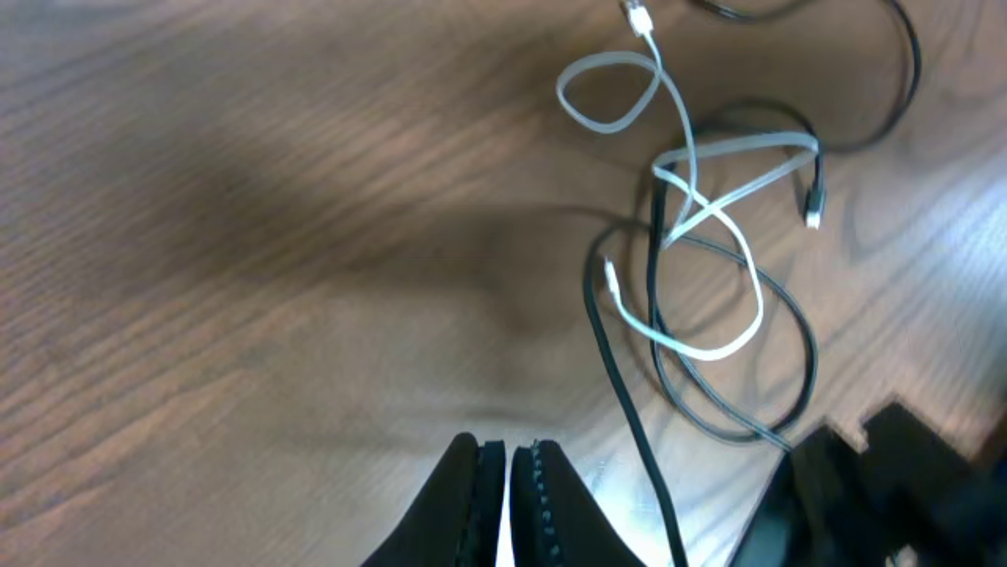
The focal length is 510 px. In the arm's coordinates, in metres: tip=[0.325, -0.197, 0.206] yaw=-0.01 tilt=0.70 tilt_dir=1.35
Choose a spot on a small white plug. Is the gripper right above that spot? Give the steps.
Small white plug: pixel (641, 30)
Going straight down, the gripper lands at: (501, 464)
Offset right in the picture ≈ 0.135 m
Offset up in the picture ≈ 0.277 m
Picture right, in the arm's axes = (cos(yaw), sin(yaw)) = (cos(-0.01), sin(-0.01)) = (1.000, -0.010)
Picture up, in the arm's axes = (-sin(yaw), cos(yaw)) = (0.010, 1.000)
Move = offset right * picture right + offset up * picture up = 0.135 * (1.000, -0.010) + 0.277 * (0.010, 1.000) = (0.138, 0.276) m
New position = tip + move = (0.325, -0.197) + (0.138, 0.276) = (0.463, 0.079) m
Distance to move = sqrt(0.138^2 + 0.276^2) = 0.309 m
Lined up (within 0.02 m)? 0.309 >= 0.02, so no
